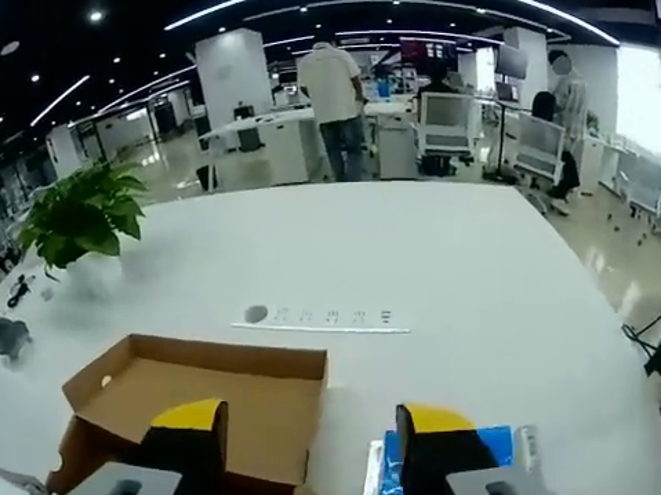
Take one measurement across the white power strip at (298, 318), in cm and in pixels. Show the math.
Actual size: about 26.6 cm
Endpoints: (241, 316), (403, 322)
Size in the image = sqrt((403 - 241)^2 + (322 - 316)^2) = 162 px
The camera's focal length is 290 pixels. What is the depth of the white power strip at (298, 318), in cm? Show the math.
Distance = focal length * actual size / size in the image = 290 * 26.6 / 162 = 47.6 cm
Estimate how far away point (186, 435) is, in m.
0.074
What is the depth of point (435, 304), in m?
0.438
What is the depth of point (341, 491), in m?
0.243
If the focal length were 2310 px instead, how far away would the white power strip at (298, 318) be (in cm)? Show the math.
Distance = focal length * actual size / size in the image = 2310 * 26.6 / 162 = 379.3 cm
